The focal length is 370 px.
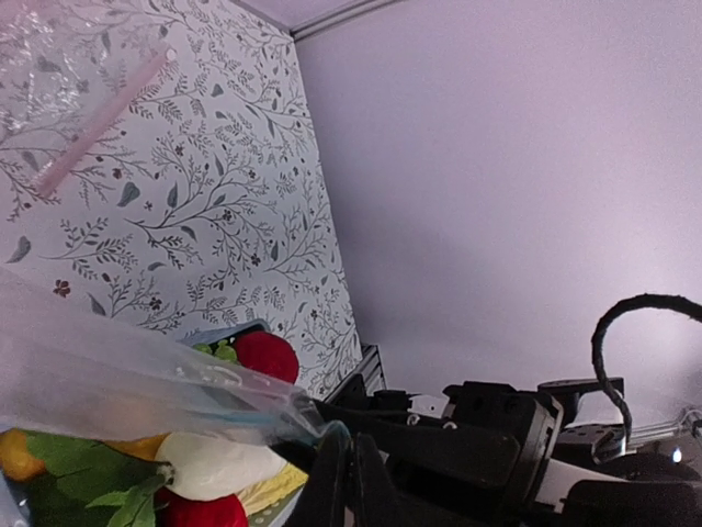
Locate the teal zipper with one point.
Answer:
[244, 417]

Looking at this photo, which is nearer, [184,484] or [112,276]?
[184,484]

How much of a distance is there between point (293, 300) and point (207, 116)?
0.977 ft

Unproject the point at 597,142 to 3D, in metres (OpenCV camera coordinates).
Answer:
(0.469, -0.218, 0.572)

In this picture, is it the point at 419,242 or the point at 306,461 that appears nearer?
the point at 306,461

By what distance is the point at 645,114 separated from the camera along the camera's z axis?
0.519 meters

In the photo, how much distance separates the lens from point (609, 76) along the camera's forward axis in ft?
1.757

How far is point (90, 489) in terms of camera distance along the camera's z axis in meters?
0.140

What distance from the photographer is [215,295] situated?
426 millimetres

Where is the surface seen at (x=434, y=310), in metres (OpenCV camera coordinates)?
(0.181, 0.106, 0.754)

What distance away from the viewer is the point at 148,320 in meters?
0.333

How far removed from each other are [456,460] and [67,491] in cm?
19.5

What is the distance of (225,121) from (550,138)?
56.7cm

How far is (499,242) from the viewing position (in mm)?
681

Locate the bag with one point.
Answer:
[133, 374]

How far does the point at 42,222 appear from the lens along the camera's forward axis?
0.795 feet

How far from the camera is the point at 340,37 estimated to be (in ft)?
2.398
